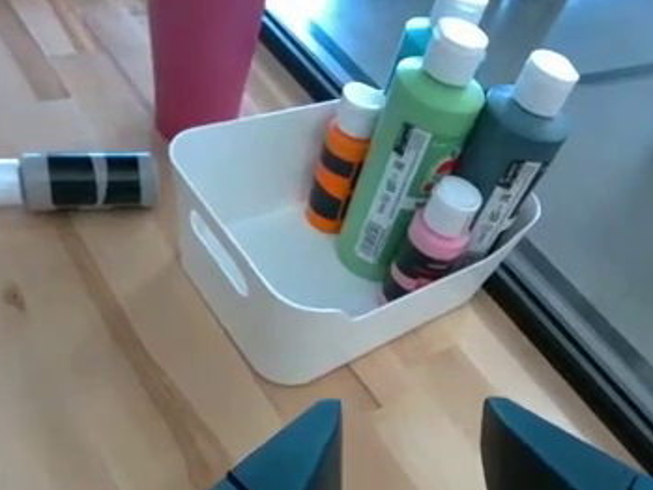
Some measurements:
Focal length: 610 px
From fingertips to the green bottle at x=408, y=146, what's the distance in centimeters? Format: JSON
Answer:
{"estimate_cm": 24}
